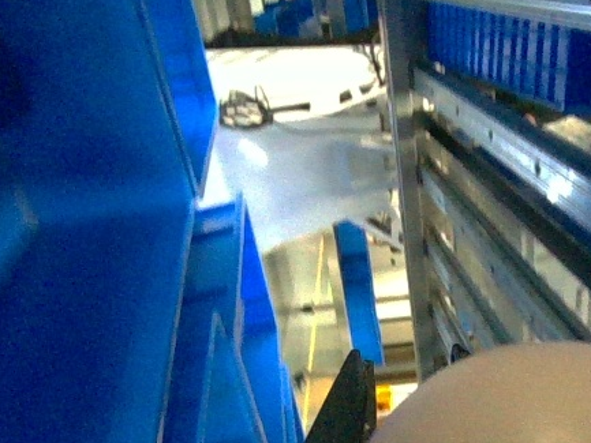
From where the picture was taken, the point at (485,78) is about seventy-one centimetres away.
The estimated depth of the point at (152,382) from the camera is thirty-seven centimetres.
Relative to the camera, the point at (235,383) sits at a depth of sixty-two centimetres.
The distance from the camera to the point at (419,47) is ninety-four centimetres.
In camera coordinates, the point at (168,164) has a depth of fifty-five centimetres.
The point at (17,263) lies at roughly fifty-two centimetres from the camera.
